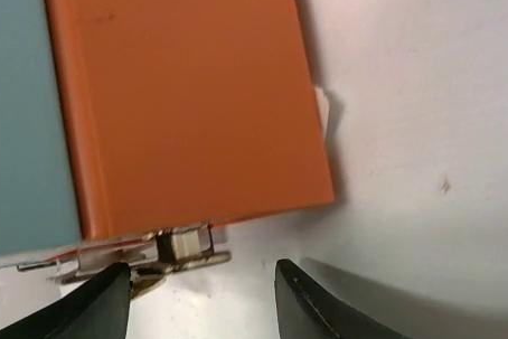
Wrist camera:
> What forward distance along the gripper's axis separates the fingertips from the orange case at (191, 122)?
6 mm
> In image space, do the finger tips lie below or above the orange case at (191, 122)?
below
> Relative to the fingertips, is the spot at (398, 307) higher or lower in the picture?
lower
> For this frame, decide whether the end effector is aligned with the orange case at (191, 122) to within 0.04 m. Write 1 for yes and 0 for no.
0
